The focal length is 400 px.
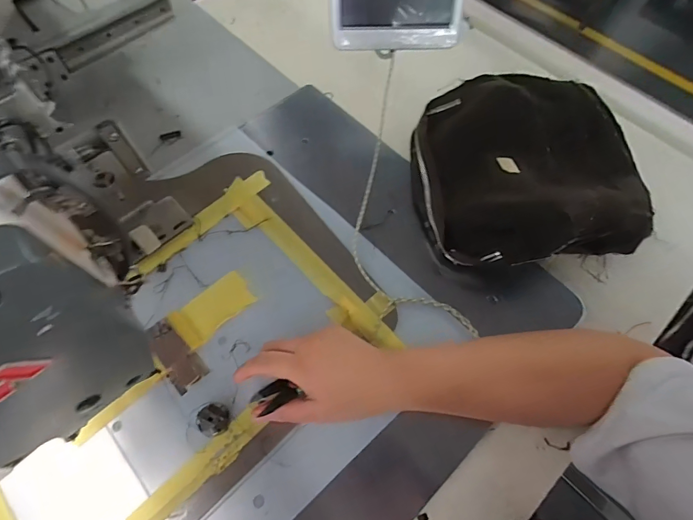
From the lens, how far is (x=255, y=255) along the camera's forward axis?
444 millimetres

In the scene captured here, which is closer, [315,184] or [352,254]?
[352,254]

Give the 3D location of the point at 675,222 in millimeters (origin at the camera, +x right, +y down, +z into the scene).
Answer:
(548, -63, 660)

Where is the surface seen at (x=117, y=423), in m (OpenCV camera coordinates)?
(-0.210, 0.150, 0.372)

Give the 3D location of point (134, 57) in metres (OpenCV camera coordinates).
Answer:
(-0.311, -0.298, 0.595)

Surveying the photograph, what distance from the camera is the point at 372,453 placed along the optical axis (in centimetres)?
61.9

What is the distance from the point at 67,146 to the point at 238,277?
19.4 cm

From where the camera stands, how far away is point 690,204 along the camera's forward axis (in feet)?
1.996

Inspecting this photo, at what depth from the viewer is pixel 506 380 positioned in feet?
1.182

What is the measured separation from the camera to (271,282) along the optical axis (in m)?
0.430

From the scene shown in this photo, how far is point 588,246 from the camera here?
412mm

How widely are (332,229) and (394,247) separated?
7.3cm

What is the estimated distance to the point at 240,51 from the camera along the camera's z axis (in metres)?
0.615

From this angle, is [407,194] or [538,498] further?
[407,194]

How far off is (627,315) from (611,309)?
18 mm

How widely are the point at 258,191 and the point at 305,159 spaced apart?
0.075m

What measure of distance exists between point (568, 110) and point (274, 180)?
376 millimetres

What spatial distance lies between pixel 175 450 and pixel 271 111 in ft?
1.366

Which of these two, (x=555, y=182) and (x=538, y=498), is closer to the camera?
(x=538, y=498)

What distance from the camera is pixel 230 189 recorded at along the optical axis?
485mm

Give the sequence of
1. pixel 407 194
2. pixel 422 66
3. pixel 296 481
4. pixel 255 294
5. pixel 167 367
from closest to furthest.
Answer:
pixel 296 481 → pixel 167 367 → pixel 255 294 → pixel 407 194 → pixel 422 66

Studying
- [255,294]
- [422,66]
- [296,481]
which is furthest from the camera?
[422,66]

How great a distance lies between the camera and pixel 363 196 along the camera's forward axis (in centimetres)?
47.9
